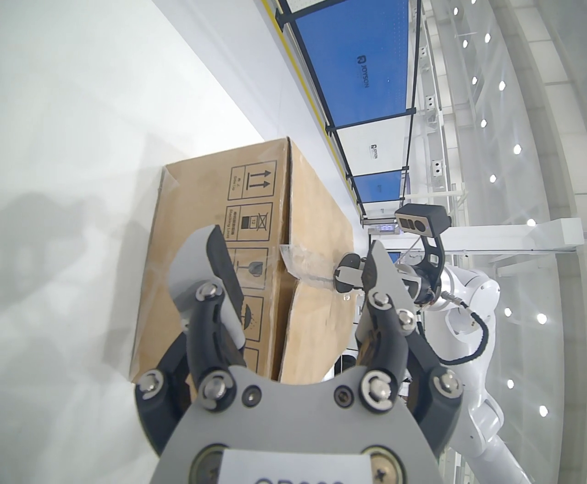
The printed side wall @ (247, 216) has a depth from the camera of 7.4 in.
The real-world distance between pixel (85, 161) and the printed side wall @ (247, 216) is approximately 6.0 in.
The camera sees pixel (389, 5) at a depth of 61.4 in.
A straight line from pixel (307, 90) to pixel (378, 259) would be 108.5 in long.
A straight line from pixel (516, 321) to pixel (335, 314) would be 273.6 in long.
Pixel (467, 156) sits 223.1 in from the camera.
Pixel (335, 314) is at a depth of 12.3 in.
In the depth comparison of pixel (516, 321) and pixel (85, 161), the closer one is pixel (85, 161).
